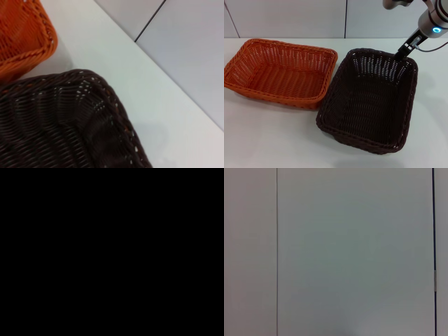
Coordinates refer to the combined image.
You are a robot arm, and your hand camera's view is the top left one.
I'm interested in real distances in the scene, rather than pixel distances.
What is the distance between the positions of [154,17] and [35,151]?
0.276 meters

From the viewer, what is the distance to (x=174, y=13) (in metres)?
0.333

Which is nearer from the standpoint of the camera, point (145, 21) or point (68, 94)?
point (68, 94)

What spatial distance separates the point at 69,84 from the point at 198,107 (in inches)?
10.61

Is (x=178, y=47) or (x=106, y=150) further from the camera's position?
(x=178, y=47)

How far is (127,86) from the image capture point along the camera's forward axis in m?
0.371

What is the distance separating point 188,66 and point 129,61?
10.6 cm

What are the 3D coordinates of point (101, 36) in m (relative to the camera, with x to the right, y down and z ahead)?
(-0.023, -0.090, 0.396)

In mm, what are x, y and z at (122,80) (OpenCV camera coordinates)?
(14, -7, 372)

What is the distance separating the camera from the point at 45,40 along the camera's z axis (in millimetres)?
249

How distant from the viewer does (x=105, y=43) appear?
39.3 centimetres

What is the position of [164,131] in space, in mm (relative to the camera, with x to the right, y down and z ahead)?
(84, 79, 360)

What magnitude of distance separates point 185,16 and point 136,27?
0.330 feet

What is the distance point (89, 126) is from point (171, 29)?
0.207 m

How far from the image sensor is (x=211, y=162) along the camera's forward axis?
0.366 metres

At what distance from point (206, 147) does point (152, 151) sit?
0.357ft

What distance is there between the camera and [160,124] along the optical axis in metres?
0.363

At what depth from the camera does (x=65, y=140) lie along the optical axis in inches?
11.46

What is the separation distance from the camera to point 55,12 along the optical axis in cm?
38.3

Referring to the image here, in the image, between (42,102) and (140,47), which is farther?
(140,47)

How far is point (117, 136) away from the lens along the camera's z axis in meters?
0.243
